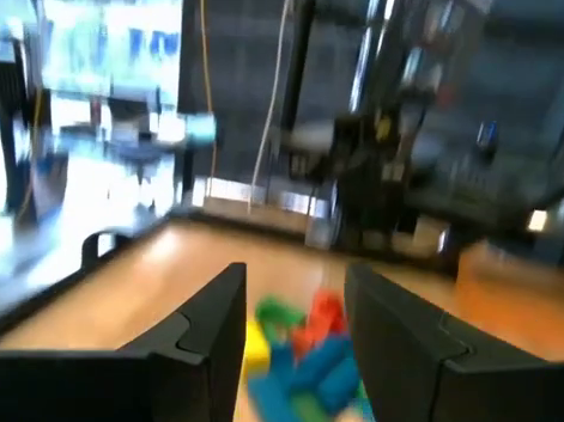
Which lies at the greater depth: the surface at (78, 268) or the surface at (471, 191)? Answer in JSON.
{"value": "surface at (471, 191)"}
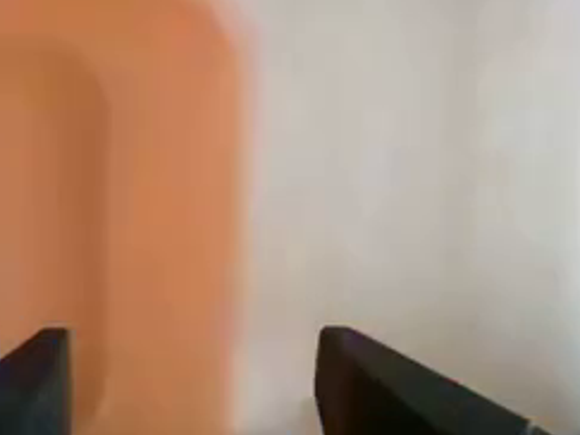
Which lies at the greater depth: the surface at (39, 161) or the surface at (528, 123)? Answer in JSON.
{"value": "surface at (528, 123)"}
